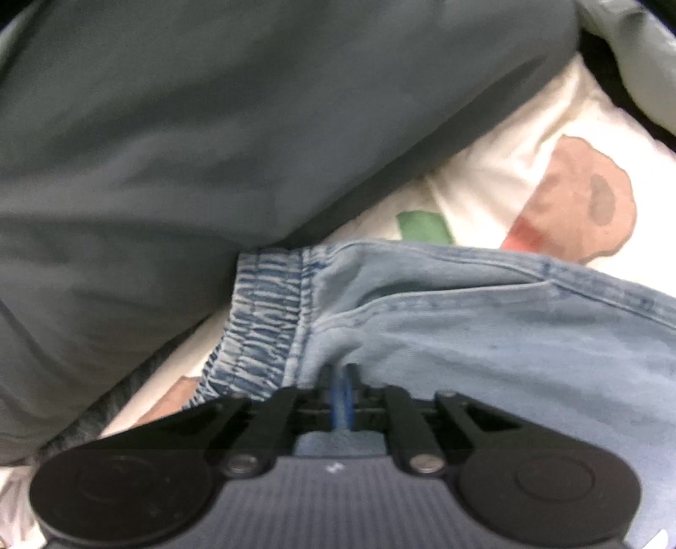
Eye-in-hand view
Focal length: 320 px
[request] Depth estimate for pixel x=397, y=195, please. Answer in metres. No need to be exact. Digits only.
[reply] 0.18
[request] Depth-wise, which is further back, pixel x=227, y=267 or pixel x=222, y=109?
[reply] pixel x=227, y=267
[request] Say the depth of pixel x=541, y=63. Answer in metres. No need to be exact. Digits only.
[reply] 0.12
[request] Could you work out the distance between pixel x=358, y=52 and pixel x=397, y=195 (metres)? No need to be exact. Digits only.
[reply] 0.09
